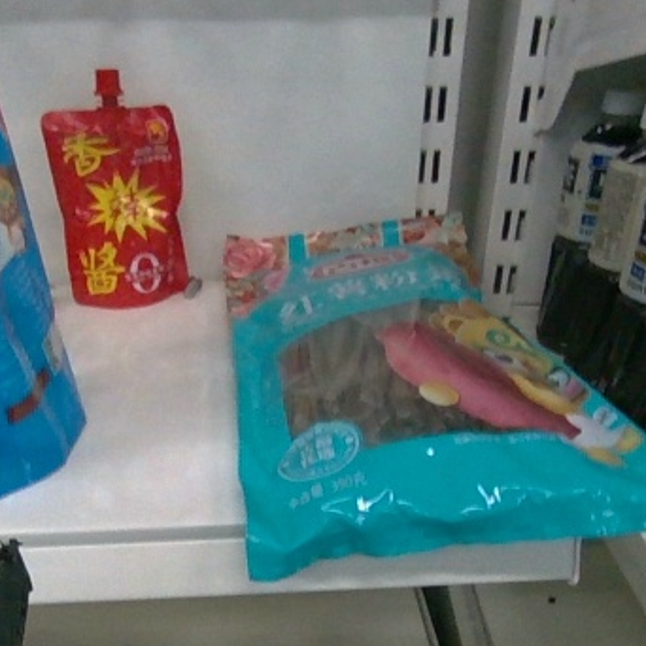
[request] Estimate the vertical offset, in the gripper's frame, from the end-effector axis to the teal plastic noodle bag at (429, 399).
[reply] It's 12.1 cm down in the gripper's frame.
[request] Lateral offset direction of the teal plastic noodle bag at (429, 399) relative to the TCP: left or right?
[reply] Right, I think.
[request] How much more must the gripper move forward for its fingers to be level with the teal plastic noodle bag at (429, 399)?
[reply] Approx. 25.6 cm.
